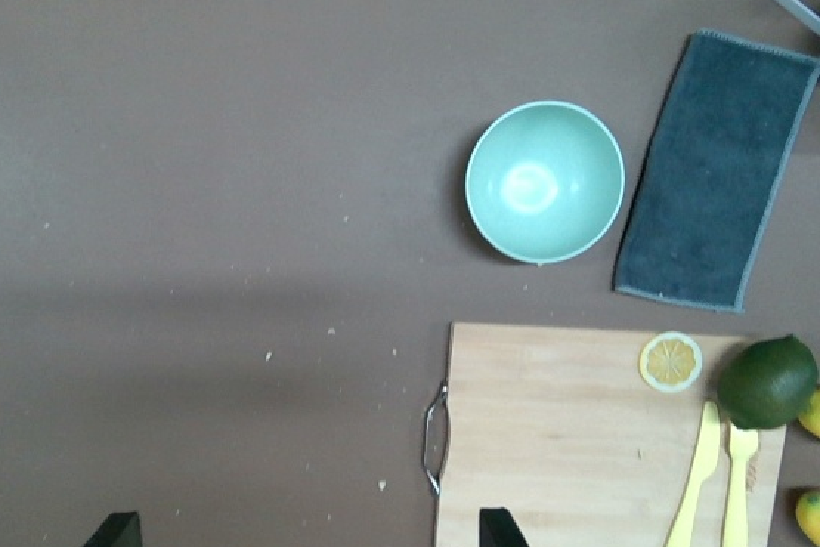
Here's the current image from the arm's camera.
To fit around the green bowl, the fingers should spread 13.1 cm.
